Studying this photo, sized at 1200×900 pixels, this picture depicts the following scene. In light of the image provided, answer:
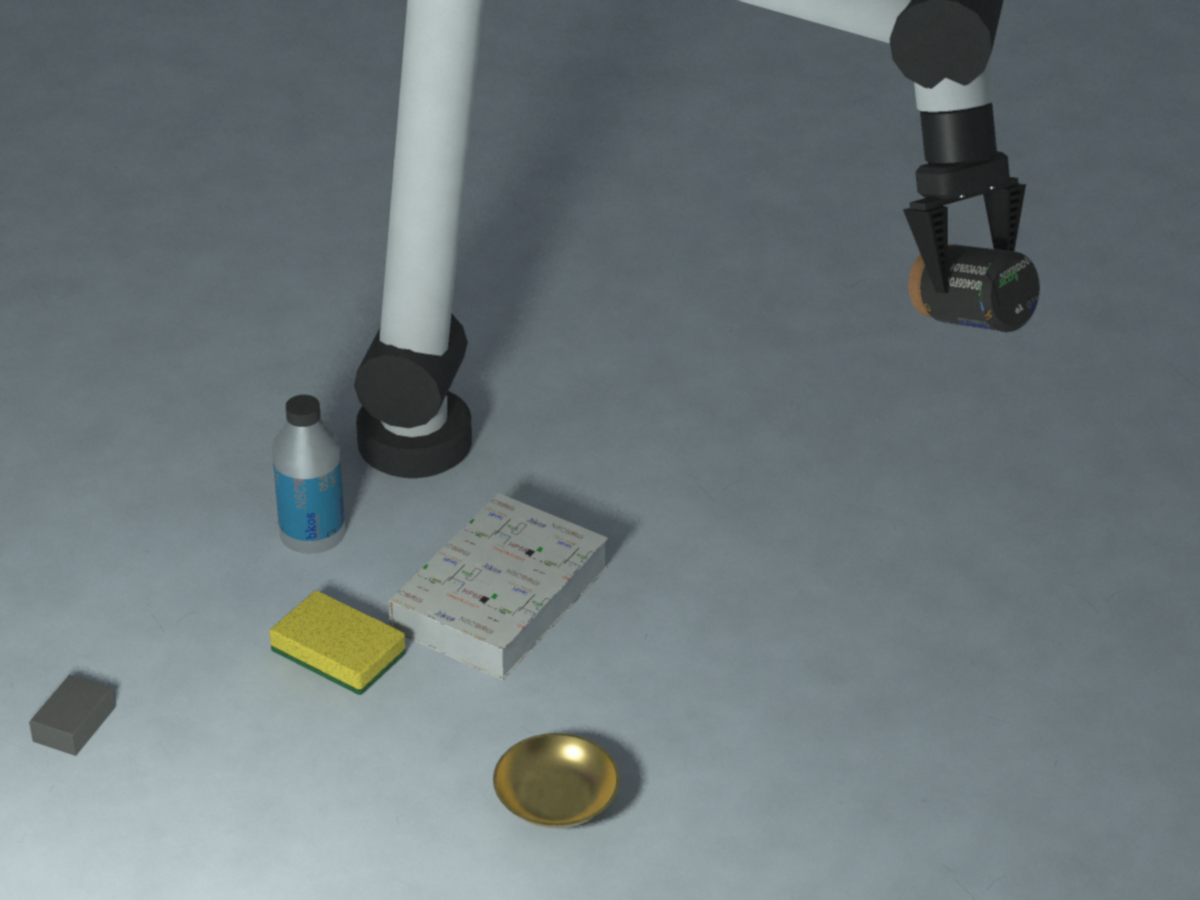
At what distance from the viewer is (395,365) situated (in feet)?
7.21

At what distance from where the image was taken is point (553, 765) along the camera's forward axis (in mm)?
1979

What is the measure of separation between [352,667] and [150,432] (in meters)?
0.41

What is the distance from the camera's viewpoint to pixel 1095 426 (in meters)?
2.35

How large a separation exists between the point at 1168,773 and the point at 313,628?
72.4 cm

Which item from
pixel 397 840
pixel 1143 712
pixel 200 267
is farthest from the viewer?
pixel 200 267

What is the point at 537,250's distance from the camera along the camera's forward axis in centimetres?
257.1

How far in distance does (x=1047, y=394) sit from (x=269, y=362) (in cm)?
76.8

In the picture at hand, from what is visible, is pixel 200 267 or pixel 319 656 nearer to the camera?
pixel 319 656

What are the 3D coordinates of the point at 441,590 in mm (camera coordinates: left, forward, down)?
(137, 2098, 121)

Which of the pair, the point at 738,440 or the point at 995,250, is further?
the point at 738,440

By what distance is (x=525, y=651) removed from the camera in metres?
2.09

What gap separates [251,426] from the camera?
2330 mm

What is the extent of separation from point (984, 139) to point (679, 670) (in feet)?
1.69

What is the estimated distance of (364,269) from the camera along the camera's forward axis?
253.9 centimetres

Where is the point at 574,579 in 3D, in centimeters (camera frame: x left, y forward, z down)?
(2.2, 212.6, 11.3)

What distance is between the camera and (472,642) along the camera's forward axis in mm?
2061
